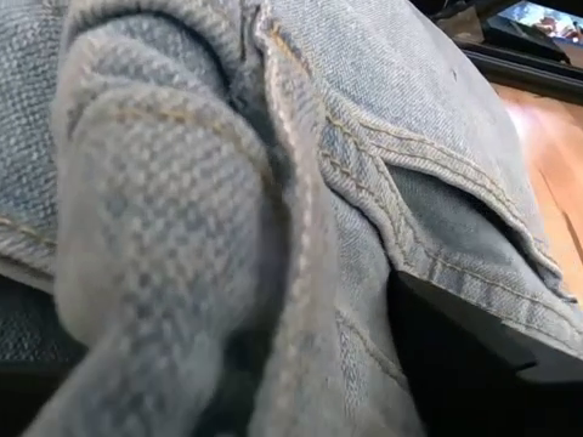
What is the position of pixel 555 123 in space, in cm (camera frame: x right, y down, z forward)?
(28.1, -10.1, 42.7)

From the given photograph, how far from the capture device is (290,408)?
0.055 meters

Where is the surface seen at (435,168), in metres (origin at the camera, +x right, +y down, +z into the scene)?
(0.038, -0.013, 0.104)

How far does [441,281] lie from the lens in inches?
4.25

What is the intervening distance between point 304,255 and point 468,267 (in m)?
0.067

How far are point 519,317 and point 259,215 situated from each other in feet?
0.281

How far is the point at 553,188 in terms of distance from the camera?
0.320 metres

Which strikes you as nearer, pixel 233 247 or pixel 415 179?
pixel 233 247

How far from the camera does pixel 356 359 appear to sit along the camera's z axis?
3.01 inches

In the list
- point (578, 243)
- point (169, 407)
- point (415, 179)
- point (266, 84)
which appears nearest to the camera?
point (169, 407)

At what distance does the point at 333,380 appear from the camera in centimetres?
6.4

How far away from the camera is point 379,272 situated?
3.60 inches

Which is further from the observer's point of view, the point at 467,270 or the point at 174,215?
the point at 467,270

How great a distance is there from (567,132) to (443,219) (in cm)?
40.1

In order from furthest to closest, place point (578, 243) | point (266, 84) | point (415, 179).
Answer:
point (578, 243) → point (415, 179) → point (266, 84)

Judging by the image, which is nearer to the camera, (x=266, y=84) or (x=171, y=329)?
(x=171, y=329)

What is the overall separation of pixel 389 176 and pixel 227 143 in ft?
0.164

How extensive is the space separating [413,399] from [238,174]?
63 mm

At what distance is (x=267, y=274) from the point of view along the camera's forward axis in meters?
0.062

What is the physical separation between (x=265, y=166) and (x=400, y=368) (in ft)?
0.188

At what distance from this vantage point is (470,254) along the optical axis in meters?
0.110

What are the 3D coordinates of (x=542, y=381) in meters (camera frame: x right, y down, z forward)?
(0.033, 0.021, 0.052)

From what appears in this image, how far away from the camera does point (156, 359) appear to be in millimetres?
48
